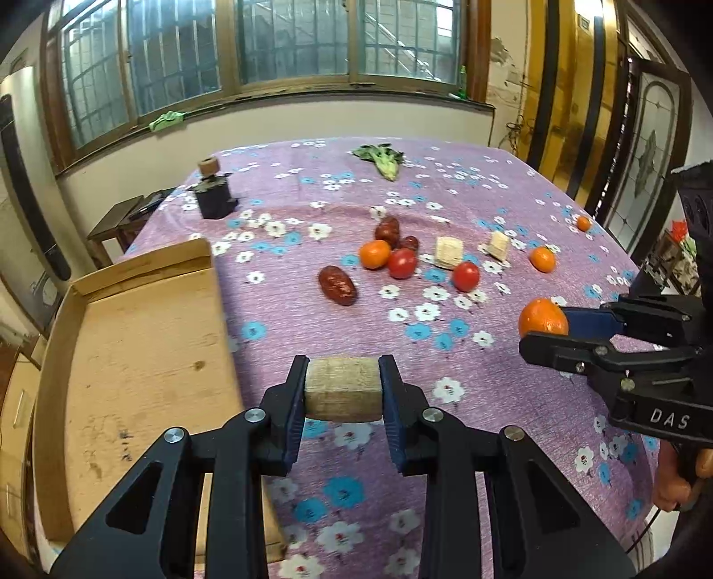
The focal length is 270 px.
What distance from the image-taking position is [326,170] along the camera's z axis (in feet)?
1.647

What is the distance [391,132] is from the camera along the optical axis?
4.022 feet

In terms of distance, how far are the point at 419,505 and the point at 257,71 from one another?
66.40 inches

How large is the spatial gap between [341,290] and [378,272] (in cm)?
6.0

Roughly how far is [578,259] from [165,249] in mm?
571

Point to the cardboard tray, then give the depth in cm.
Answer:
(134, 356), 20.0 cm

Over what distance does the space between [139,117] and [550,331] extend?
1892 millimetres

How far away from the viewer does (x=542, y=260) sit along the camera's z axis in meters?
0.279

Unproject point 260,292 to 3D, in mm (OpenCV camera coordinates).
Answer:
(-85, 0, 273)

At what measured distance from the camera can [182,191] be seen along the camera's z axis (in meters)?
0.465

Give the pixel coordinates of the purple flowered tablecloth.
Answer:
(490, 192)

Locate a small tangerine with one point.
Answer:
(583, 223)

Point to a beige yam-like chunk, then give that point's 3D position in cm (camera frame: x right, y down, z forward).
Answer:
(344, 388), at (0.1, 3.6, 10.0)

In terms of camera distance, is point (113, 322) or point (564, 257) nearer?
point (113, 322)

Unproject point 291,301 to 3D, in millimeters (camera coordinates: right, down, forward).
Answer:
(-50, 9, 264)

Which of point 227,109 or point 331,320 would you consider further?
point 227,109

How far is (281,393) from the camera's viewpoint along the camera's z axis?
0.091 meters

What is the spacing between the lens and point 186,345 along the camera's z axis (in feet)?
0.715

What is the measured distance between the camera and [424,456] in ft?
0.214

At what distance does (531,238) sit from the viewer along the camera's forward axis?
0.341 m

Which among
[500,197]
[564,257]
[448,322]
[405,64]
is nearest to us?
[448,322]
